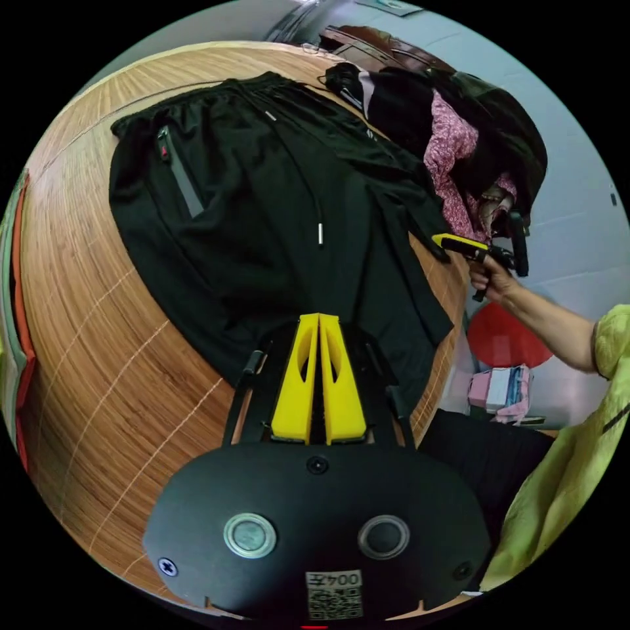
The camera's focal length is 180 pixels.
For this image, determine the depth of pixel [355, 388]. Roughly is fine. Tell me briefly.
8 cm.
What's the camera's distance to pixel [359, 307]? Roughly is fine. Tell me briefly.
Around 23 cm.
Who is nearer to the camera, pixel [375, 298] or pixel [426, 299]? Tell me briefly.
Pixel [375, 298], by the look of it.
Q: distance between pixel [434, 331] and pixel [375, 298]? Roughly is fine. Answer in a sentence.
I get 16 cm.
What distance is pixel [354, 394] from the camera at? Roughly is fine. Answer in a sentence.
The camera is 7 cm from pixel [354, 394].
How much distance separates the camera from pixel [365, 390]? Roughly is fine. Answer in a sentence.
I'd say 8 cm.
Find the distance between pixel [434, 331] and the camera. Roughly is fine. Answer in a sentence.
It's 30 cm away.
